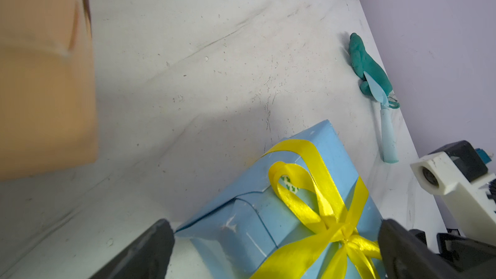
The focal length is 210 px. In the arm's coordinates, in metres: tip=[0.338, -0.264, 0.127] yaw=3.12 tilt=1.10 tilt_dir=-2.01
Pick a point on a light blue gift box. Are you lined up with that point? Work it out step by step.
Light blue gift box: pixel (245, 225)
Where the gripper would land if lowered vertically: (243, 231)
Offset right in the image: about 0.001 m
Offset up in the image: about 0.003 m
Image right, in the arm's axes = (cos(yaw), sin(yaw)) = (cos(3.12), sin(3.12)) = (-1.000, 0.022)
Image up, in the arm's axes = (-sin(yaw), cos(yaw)) = (-0.022, -1.000)
Move = offset right * image right + offset up * image up = 0.001 * (-1.000, 0.022) + 0.003 * (-0.022, -1.000) = (-0.001, -0.003) m
New position = tip + move = (0.338, -0.264) + (-0.001, -0.003) = (0.337, -0.267) m
Distance to move = sqrt((-0.001)^2 + (-0.003)^2) = 0.003 m
Lined up (within 0.02 m)? 0.003 < 0.02, so yes
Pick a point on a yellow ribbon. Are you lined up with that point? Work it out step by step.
Yellow ribbon: pixel (332, 225)
Where the gripper would land if lowered vertically: (243, 231)
Offset right in the image: about 0.067 m
Offset up in the image: about 0.004 m
Image right, in the arm's axes = (cos(yaw), sin(yaw)) = (cos(3.12), sin(3.12)) = (-1.000, 0.022)
Image up, in the arm's axes = (-sin(yaw), cos(yaw)) = (-0.022, -1.000)
Move = offset right * image right + offset up * image up = 0.067 * (-1.000, 0.022) + 0.004 * (-0.022, -1.000) = (-0.067, -0.003) m
New position = tip + move = (0.338, -0.264) + (-0.067, -0.003) = (0.271, -0.267) m
Distance to move = sqrt((-0.067)^2 + (-0.003)^2) = 0.067 m
Lined up (within 0.02 m)? 0.067 >= 0.02, so no
